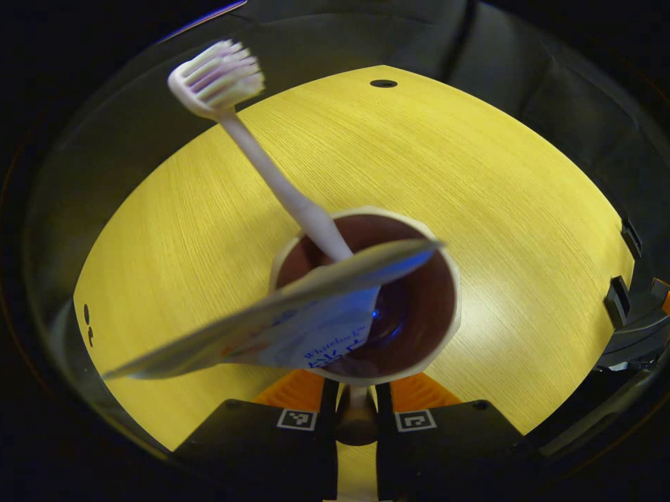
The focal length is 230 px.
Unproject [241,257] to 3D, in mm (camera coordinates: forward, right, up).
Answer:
(222, -99, -7)

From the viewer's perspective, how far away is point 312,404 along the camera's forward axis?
7.8 cm

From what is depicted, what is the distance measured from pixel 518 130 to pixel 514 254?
0.976 feet

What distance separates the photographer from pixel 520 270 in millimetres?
177

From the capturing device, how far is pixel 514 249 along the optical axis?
185mm

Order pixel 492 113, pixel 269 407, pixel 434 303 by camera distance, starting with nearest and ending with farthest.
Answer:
pixel 269 407 → pixel 434 303 → pixel 492 113

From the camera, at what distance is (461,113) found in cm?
26.2

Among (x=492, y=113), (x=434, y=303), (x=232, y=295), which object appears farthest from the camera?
(x=492, y=113)

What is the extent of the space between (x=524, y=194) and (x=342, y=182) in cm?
23.6

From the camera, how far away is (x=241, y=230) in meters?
0.234

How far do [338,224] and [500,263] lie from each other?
0.611ft

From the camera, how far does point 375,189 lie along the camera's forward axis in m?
0.228

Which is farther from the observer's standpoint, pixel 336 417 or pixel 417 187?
pixel 417 187

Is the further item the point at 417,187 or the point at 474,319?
the point at 417,187

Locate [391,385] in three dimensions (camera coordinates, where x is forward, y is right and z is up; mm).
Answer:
(89, 26, -75)

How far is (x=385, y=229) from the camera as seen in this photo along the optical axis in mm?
101

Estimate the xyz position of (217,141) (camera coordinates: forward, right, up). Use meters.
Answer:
(0.300, -0.205, 0.211)

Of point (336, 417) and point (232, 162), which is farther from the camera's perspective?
point (232, 162)

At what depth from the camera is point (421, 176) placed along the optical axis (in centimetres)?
22.7

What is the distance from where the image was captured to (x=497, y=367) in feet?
0.488

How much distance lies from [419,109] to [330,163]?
0.646ft

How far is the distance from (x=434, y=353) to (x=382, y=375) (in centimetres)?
2.5

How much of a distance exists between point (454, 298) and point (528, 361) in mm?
204
